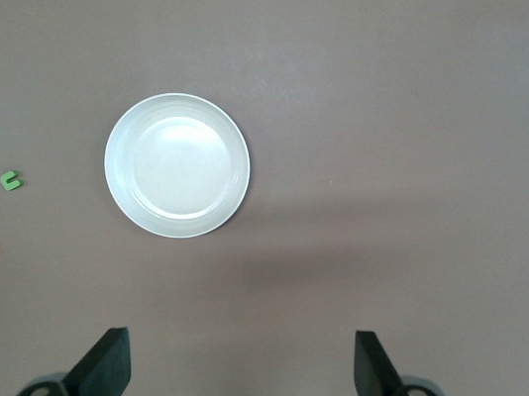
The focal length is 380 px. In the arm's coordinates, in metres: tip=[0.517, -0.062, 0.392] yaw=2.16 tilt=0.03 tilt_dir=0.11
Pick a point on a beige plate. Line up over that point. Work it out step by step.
Beige plate: at (177, 165)
Spot straight below the gripper: (264, 203)
Offset right in the image ≈ -0.122 m
Offset up in the image ≈ 0.055 m
Image right, in the arm's axes = (cos(yaw), sin(yaw)) = (cos(2.16), sin(2.16)) = (-0.556, 0.831)
Image up, in the arm's axes = (-sin(yaw), cos(yaw)) = (-0.831, -0.556)
Move = offset right × image right + offset up × image up = -0.122 × (-0.556, 0.831) + 0.055 × (-0.831, -0.556) = (0.022, -0.132) m
Goal = tip + move = (0.517, -0.062) + (0.022, -0.132) = (0.539, -0.194) m
Length of the move = √(0.022² + (-0.132)²) = 0.134 m
Lined up already (within 0.02 m)? 0.134 ≥ 0.02, so no
